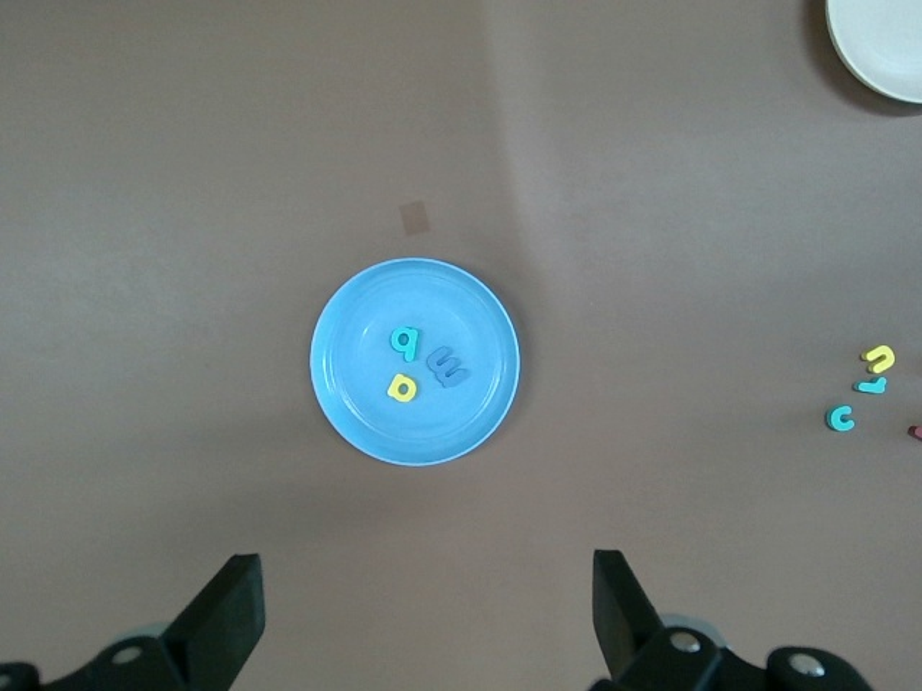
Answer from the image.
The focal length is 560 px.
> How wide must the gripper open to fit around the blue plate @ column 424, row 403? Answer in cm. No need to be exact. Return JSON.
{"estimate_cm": 20}
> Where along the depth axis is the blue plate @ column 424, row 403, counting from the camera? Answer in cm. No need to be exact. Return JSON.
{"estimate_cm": 55}
